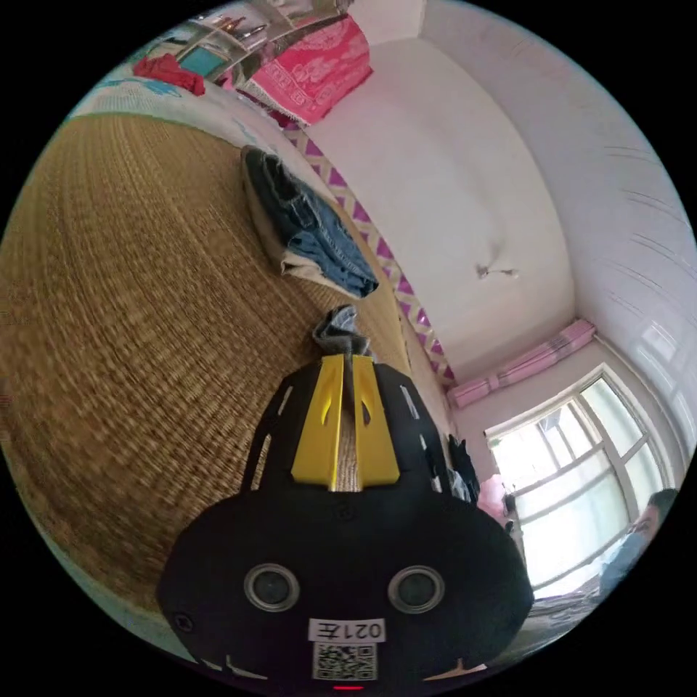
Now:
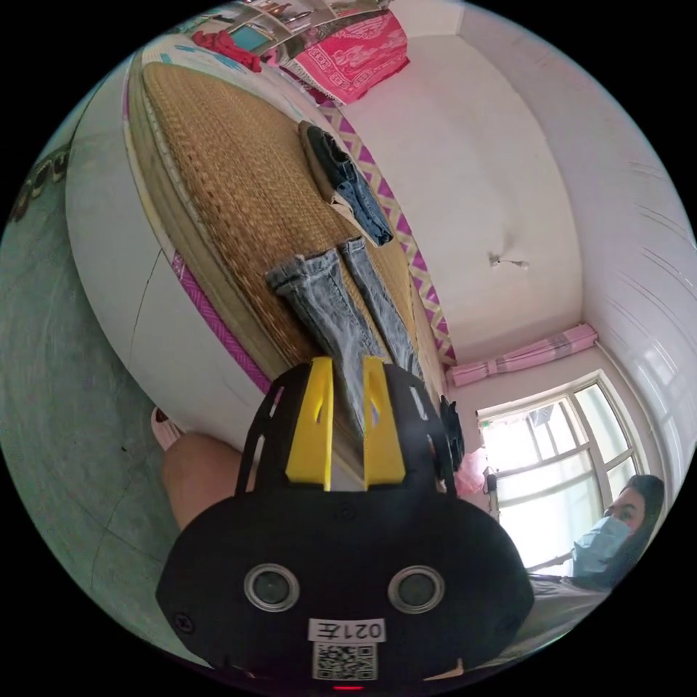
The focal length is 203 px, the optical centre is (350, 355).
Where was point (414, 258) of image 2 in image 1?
[399, 283]
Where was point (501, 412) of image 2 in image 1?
[509, 427]
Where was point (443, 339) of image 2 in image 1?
[440, 361]
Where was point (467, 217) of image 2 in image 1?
[449, 232]
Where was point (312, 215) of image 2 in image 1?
[246, 313]
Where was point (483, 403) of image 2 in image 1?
[490, 421]
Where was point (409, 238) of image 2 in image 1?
[392, 262]
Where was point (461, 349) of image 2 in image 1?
[459, 368]
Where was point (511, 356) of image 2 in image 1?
[511, 367]
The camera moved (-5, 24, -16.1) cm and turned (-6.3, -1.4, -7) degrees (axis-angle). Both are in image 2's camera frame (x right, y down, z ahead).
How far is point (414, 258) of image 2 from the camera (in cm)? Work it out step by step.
Same point in image 1: (399, 283)
Lens distortion: too large to triangulate
Estimated depth ≈ 305.2 cm
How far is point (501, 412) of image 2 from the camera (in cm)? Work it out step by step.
Same point in image 1: (509, 427)
Lens distortion: too large to triangulate
Estimated depth ≈ 300.3 cm
